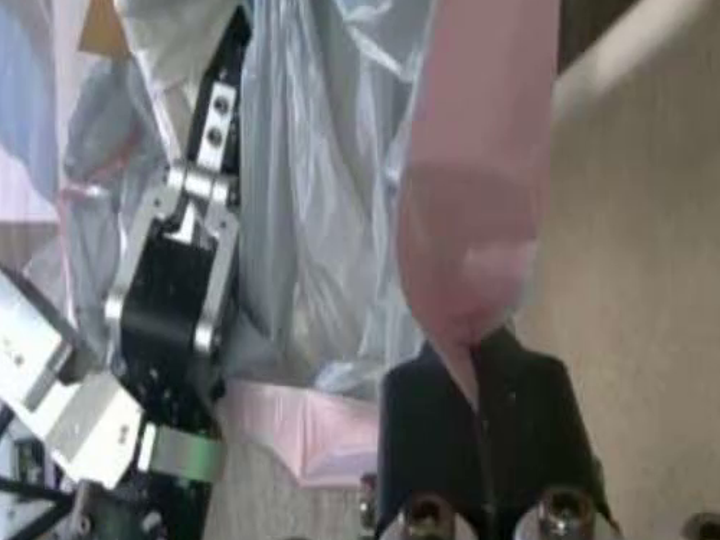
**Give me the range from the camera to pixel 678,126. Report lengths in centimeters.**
50.9 centimeters

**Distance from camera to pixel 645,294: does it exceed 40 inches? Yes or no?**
No

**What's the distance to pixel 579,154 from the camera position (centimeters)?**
59.9 centimeters

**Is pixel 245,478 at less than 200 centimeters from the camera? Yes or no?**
Yes

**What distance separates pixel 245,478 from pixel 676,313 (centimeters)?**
82.1 centimeters

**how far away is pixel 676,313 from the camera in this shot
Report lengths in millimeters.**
501 millimeters

